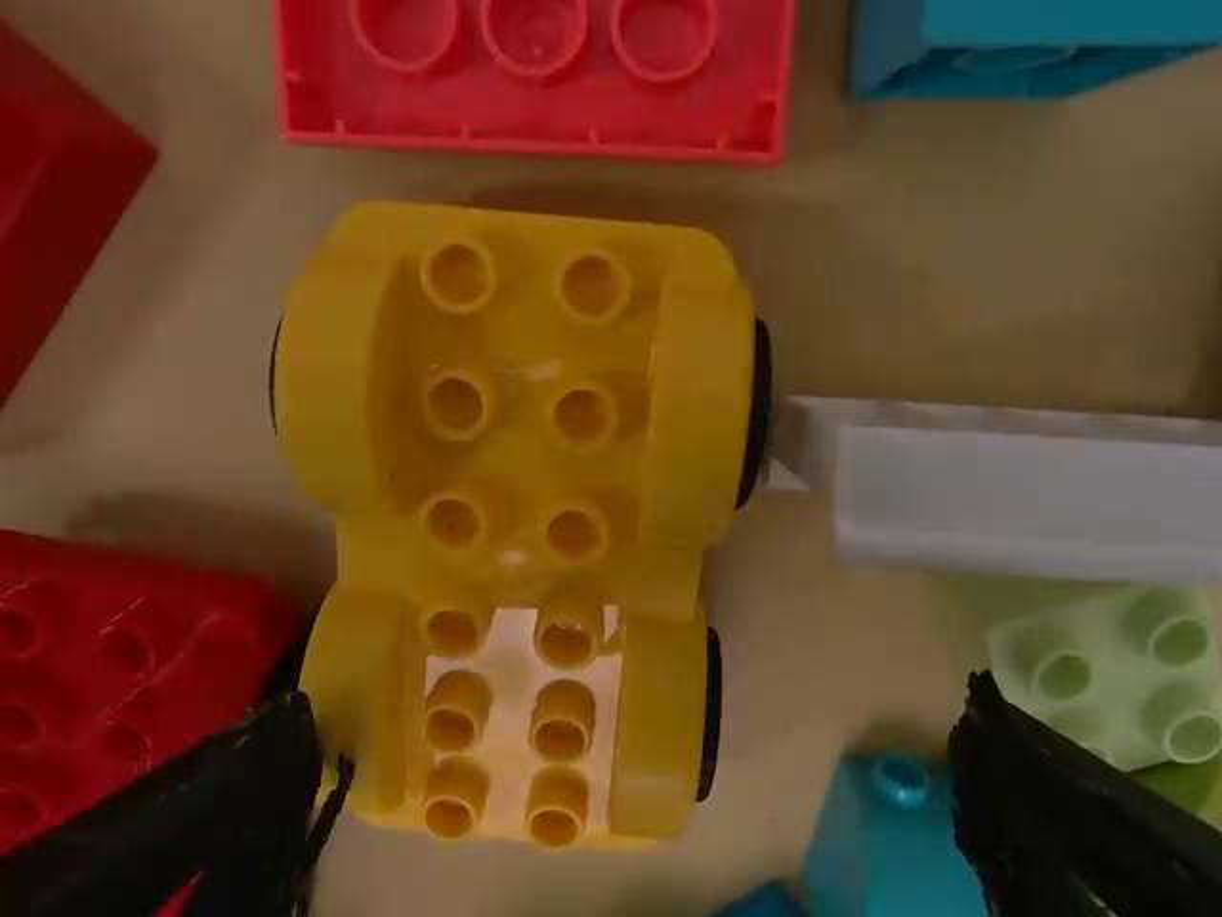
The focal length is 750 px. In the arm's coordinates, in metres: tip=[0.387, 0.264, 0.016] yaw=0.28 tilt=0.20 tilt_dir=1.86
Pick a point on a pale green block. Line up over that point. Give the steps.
Pale green block: at (1114, 663)
Going straight down, the gripper lands at: (631, 728)
Offset right in the image: about 0.071 m
Offset up in the image: about 0.000 m
Image right, in the arm's axes = (cos(yaw), sin(yaw)) = (cos(0.28), sin(0.28)) = (0.961, 0.276)
Image up, in the arm's axes = (-sin(yaw), cos(yaw)) = (-0.276, 0.961)
Move = offset right * image right + offset up * image up = 0.071 * (0.961, 0.276) + 0.000 * (-0.276, 0.961) = (0.068, 0.020) m
New position = tip + move = (0.387, 0.264) + (0.068, 0.020) = (0.455, 0.284) m
Length of the move = sqrt(0.068^2 + 0.020^2) = 0.071 m
Lined up to begin with (within 0.02 m)? 0.071 >= 0.02, so no
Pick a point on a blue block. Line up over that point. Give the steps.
Blue block: at (919, 48)
Going straight down, the gripper lands at: (631, 728)
Offset right in the image: about 0.031 m
Offset up in the image: about 0.080 m
Image right, in the arm's axes = (cos(yaw), sin(yaw)) = (cos(0.28), sin(0.28)) = (0.961, 0.276)
Image up, in the arm's axes = (-sin(yaw), cos(yaw)) = (-0.276, 0.961)
Move = offset right * image right + offset up * image up = 0.031 * (0.961, 0.276) + 0.080 * (-0.276, 0.961) = (0.008, 0.085) m
New position = tip + move = (0.387, 0.264) + (0.008, 0.085) = (0.395, 0.349) m
Length of the move = sqrt(0.008^2 + 0.085^2) = 0.085 m
Lined up to begin with (within 0.02 m)? 0.085 >= 0.02, so no
